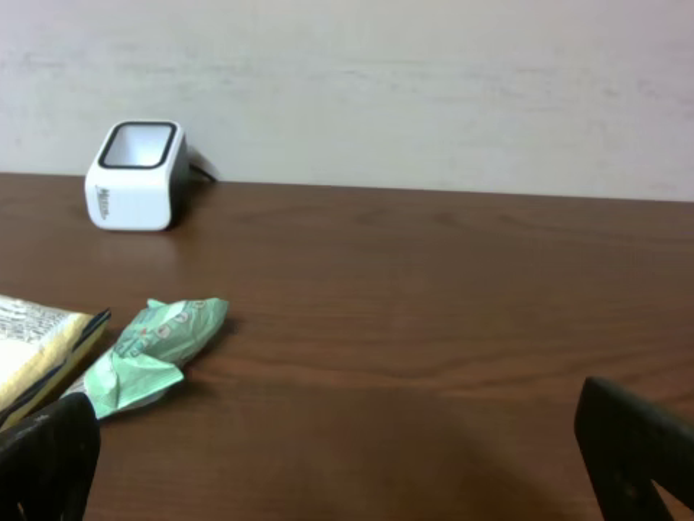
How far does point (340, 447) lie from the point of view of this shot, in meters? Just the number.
0.279
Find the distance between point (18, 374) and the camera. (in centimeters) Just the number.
26.6
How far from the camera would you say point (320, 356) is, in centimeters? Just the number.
34.1
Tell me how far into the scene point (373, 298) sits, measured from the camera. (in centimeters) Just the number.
40.4
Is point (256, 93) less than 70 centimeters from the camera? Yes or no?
Yes.
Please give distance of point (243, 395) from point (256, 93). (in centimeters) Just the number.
36.5
